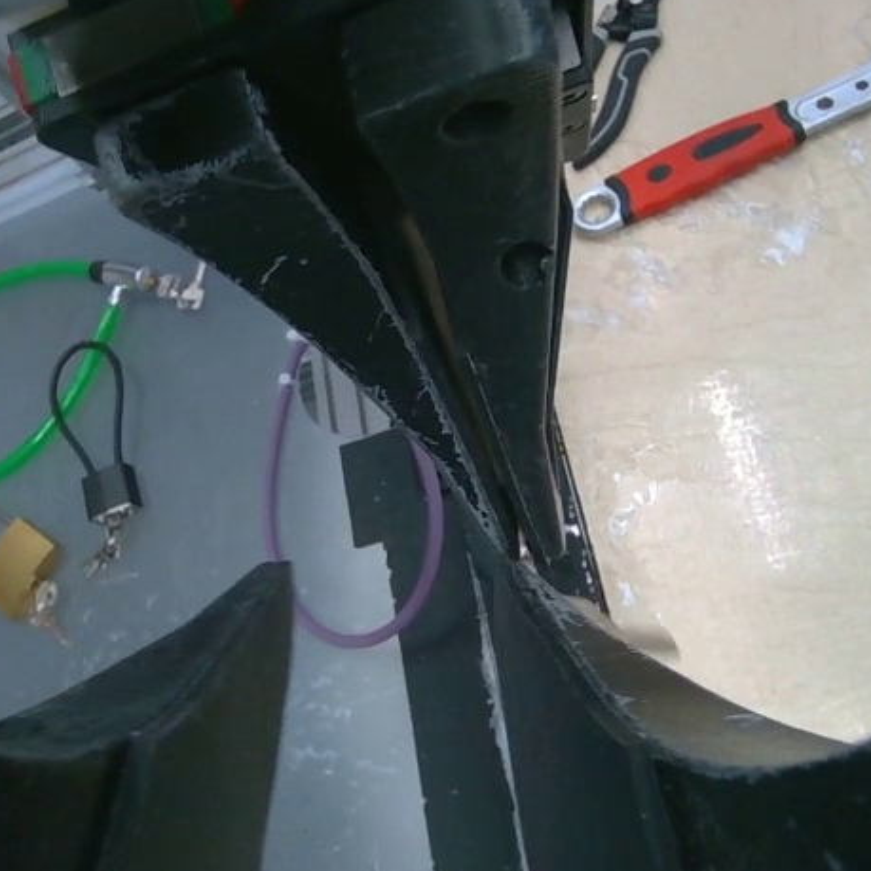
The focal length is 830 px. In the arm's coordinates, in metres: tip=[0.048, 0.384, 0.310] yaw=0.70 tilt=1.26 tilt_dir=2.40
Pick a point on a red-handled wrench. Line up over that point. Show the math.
Red-handled wrench: pixel (778, 126)
Going straight down, the gripper lands at: (621, 726)
Error right in the picture ~ 0.126 m
Error up in the picture ~ 0.313 m
Picture right, in the arm's axes = (cos(yaw), sin(yaw)) = (cos(0.70), sin(0.70)) = (0.765, 0.644)
Picture up, in the arm's axes = (-sin(yaw), cos(yaw)) = (-0.644, 0.765)
Move = error right * picture right + error up * picture up = 0.126 * (0.765, 0.644) + 0.313 * (-0.644, 0.765) = (-0.105, 0.321) m
Target = tip + move = (0.048, 0.384) + (-0.105, 0.321) = (-0.057, 0.705) m
Distance to move = sqrt((-0.105)**2 + 0.321**2) = 0.338 m
Lined up before the move (within 0.02 m)? 0.338 >= 0.02, so no
